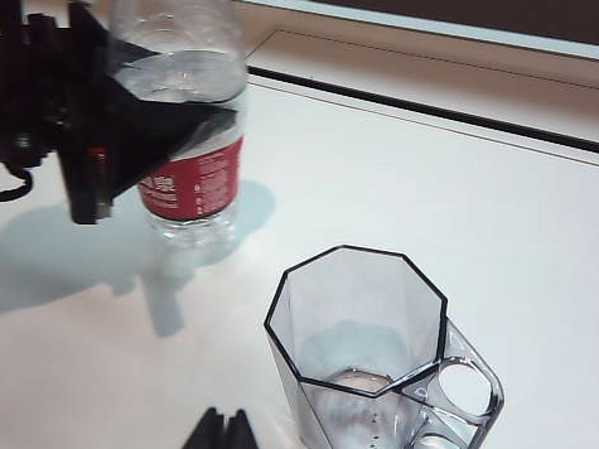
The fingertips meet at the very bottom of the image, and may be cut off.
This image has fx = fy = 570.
Question: How far do I shift left or right to line up with the bottle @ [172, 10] in cm?
Answer: left by 4.7 cm

Question: i need the depth for the bottle
Report lengths in cm.
Answer: 27.0 cm

